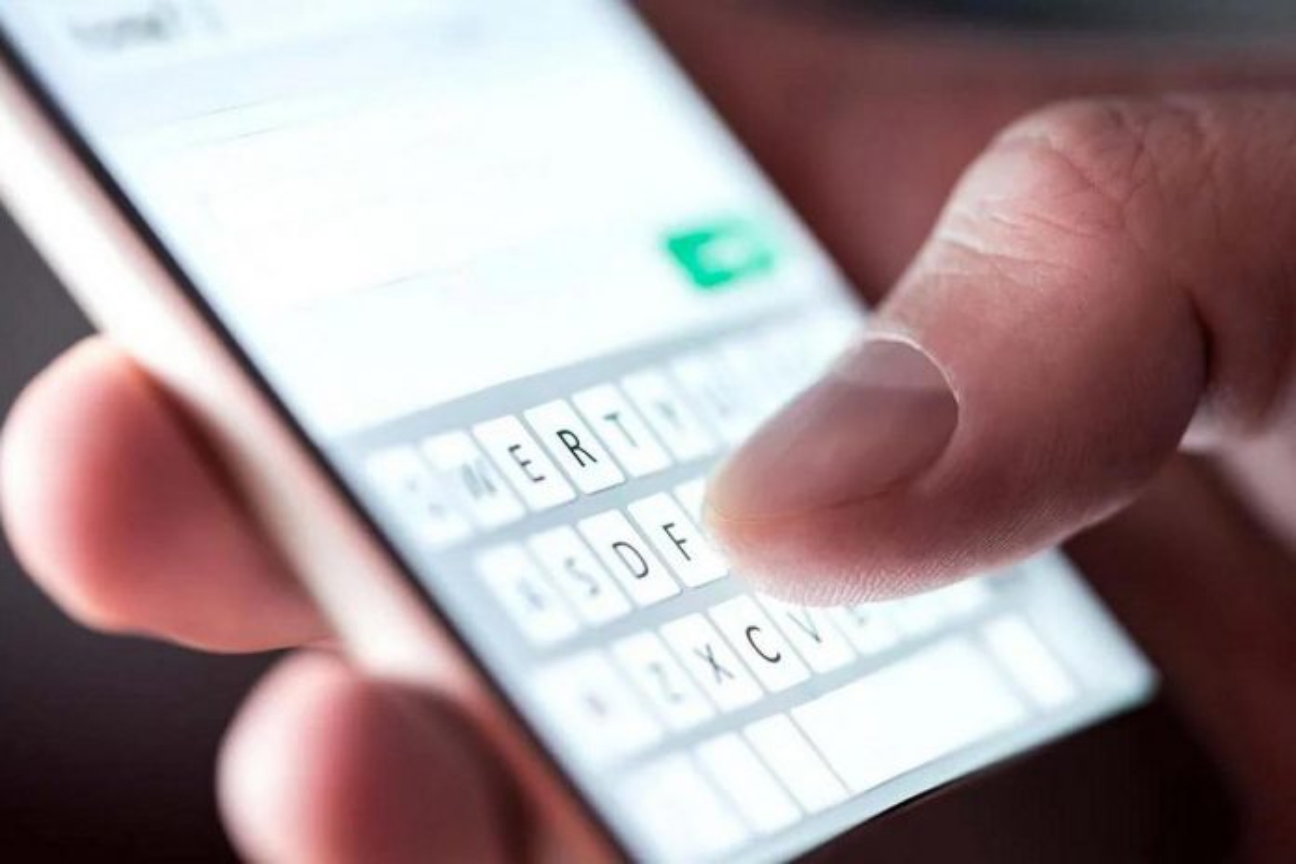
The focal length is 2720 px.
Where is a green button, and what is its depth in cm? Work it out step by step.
Position in the image: (723, 252)
Edge pixels: (667, 250), (777, 252)
Span in the image = √((777 - 667)² + (252 - 250)²) = 110 px
Actual span ≈ 1.3 cm
Depth = focal length × actual span / span in the image = 2720 × 1.3 / 110 = 32.1 cm
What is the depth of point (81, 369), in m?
0.293
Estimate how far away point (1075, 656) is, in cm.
31.6
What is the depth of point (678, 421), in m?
0.306
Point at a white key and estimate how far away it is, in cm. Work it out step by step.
Position in the image: (909, 714)
Edge pixels: (814, 743), (1006, 682)
Span in the image = √((1006 - 814)² + (743 - 682)²) = 201 px
Actual span ≈ 2.2 cm
Depth = focal length × actual span / span in the image = 2720 × 2.2 / 201 = 29.8 cm
